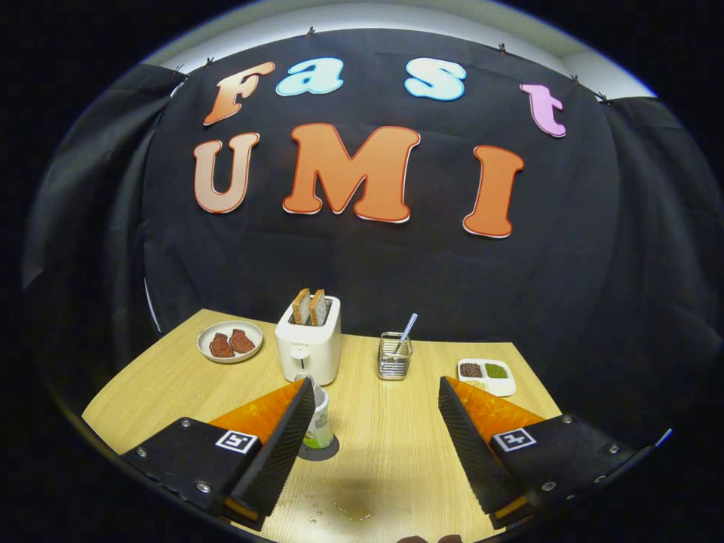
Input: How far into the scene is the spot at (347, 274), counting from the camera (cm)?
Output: 69.7 centimeters
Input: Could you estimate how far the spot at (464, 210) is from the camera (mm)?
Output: 603 millimeters
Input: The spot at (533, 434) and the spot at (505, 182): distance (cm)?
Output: 71.2 centimeters
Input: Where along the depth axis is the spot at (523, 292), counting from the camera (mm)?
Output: 646 millimeters
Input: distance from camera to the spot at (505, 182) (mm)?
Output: 567 millimeters
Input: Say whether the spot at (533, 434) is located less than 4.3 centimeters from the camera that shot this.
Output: No
